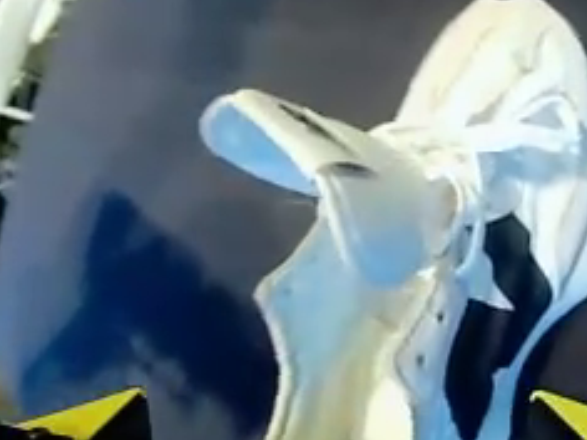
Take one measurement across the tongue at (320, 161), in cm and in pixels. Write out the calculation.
Physical size ≈ 7.4 cm
Endpoints: (239, 93), (431, 255)
Size in the image = √((431 − 239)² + (255 − 93)²) = 251 px
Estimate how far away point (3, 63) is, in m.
1.336
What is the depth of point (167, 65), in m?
0.509
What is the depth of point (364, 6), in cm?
35.6
